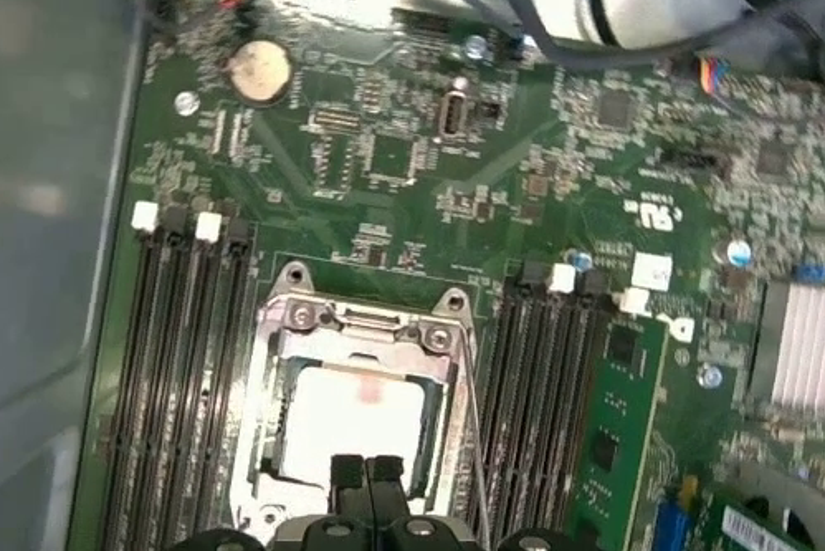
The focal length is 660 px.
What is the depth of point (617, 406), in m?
0.206
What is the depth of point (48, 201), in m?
0.173
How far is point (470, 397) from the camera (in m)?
0.223
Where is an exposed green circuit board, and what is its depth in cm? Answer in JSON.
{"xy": [615, 166], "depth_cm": 22.6}
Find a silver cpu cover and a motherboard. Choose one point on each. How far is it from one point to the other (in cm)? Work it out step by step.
Silver cpu cover: pixel (351, 376), depth ≈ 21.8 cm
Motherboard: pixel (472, 260), depth ≈ 22.5 cm
Offset across the image ≈ 5.6 cm
Depth offset = 22.5 − 21.8 = 0.7 cm
Straight-line distance = √(offset across the image² + depth offset²) = √(5.6² + 0.7²) = 5.6 cm
